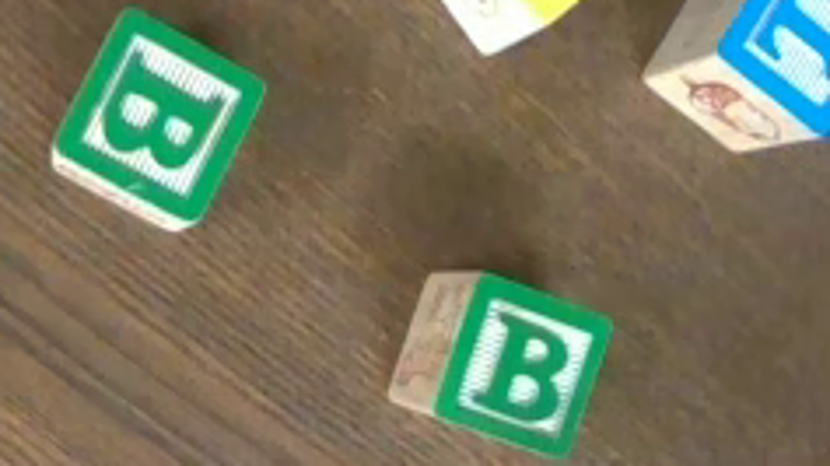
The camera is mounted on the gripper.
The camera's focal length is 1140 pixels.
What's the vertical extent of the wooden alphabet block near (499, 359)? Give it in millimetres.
Approximately 30 mm
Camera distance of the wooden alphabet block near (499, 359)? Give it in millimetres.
Approximately 220 mm
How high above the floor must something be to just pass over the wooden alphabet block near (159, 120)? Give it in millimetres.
Approximately 28 mm
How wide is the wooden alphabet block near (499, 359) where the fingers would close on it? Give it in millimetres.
Approximately 38 mm
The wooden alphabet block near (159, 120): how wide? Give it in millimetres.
Approximately 29 mm
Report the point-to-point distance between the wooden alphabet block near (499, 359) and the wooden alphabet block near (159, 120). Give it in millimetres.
Approximately 79 mm
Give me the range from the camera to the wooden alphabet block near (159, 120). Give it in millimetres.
Approximately 208 mm
